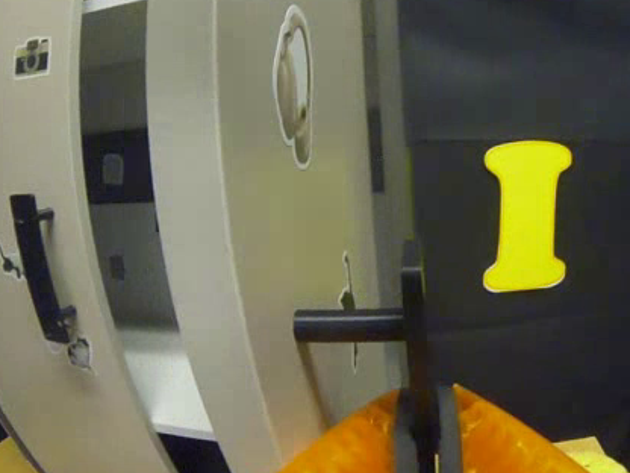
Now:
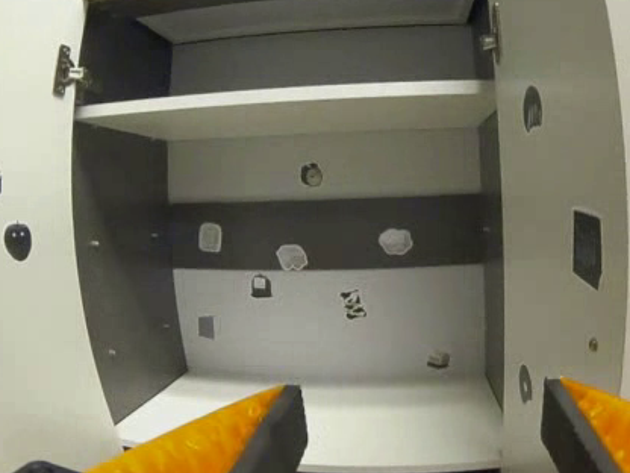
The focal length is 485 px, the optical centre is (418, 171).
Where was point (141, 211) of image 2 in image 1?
hidden
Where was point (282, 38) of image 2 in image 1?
out of view
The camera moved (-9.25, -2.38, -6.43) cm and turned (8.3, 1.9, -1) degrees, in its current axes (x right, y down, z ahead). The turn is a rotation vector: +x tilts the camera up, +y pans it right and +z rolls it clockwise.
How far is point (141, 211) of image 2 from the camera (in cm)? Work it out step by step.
In image 1: hidden, so can't triangulate
Depth ~ 38.8 cm
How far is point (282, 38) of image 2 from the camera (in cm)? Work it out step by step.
In image 1: out of view, so can't triangulate
Depth ~ 45.6 cm
